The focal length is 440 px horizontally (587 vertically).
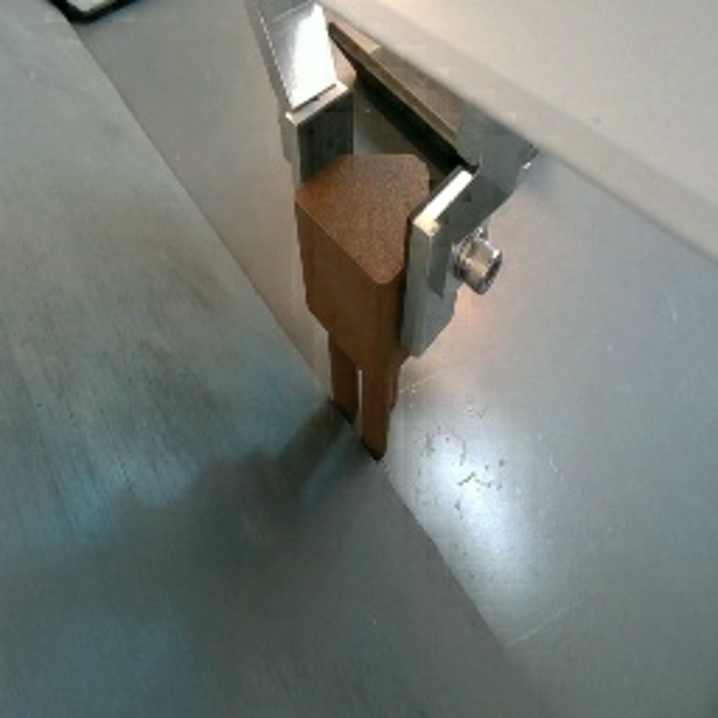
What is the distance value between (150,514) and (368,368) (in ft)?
0.236

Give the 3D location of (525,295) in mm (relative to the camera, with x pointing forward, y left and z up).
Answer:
(242, -97, 26)

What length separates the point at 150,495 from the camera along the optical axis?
0.116 meters

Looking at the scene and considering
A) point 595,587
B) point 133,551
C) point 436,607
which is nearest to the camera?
point 133,551

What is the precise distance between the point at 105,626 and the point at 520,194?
0.268m

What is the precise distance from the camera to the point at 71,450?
111 millimetres

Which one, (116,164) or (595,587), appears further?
(116,164)

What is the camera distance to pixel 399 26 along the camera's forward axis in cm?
8.3

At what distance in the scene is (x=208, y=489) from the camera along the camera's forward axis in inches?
5.08

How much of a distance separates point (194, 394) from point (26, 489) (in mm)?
57

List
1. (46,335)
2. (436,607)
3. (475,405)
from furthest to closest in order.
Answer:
(475,405) > (436,607) > (46,335)

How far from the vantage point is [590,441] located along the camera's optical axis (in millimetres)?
209

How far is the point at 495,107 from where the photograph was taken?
0.074 m

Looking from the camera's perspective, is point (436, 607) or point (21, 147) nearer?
point (436, 607)

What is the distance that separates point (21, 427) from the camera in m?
0.107

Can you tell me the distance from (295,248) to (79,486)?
16.7 cm

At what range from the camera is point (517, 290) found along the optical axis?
0.244 meters

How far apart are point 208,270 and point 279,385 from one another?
63mm

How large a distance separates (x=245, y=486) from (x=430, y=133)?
20.0cm

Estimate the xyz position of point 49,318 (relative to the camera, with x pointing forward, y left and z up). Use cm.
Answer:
(13.4, 9.3, 0.9)

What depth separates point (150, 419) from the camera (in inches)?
5.20

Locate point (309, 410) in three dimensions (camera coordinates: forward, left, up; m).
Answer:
(0.187, 0.017, -0.017)

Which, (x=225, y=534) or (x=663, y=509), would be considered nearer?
(x=225, y=534)
